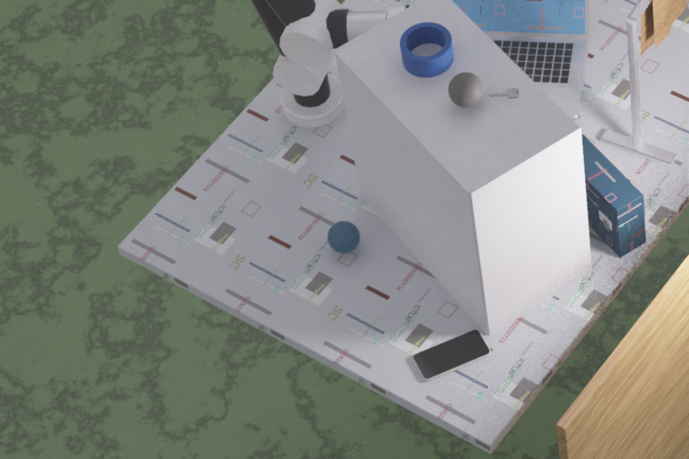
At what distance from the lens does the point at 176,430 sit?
5944 mm

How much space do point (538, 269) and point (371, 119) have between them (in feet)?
1.421

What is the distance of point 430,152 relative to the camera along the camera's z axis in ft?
15.949

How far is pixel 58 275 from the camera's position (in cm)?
626.3

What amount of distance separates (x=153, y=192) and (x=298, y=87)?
3.412 ft

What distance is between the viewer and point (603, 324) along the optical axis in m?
5.984

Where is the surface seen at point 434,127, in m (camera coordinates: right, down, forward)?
(0.167, -0.190, 4.898)

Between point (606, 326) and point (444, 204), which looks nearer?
point (444, 204)

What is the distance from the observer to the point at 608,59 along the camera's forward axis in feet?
18.170

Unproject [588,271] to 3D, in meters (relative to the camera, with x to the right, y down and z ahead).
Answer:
(0.480, 0.083, 5.187)

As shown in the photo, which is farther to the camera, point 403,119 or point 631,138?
point 631,138

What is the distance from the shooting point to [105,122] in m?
6.547

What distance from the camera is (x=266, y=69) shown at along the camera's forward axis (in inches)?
259.55

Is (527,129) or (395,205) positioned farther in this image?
(395,205)

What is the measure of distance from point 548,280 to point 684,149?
46.0 cm

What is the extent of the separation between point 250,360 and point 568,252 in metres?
1.168

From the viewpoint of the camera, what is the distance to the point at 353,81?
503.8 centimetres
